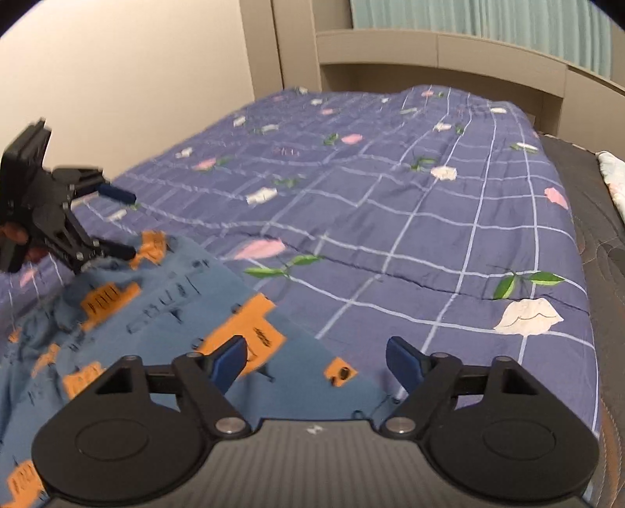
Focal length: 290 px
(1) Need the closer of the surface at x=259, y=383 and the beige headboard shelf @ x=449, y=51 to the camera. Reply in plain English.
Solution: Measured from the camera, the closer of the surface at x=259, y=383 and the beige headboard shelf @ x=449, y=51 is the surface at x=259, y=383.
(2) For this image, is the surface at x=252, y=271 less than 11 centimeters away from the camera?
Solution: no
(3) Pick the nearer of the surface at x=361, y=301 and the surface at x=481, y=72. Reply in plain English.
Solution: Of the two, the surface at x=361, y=301 and the surface at x=481, y=72, the one nearest the camera is the surface at x=361, y=301.
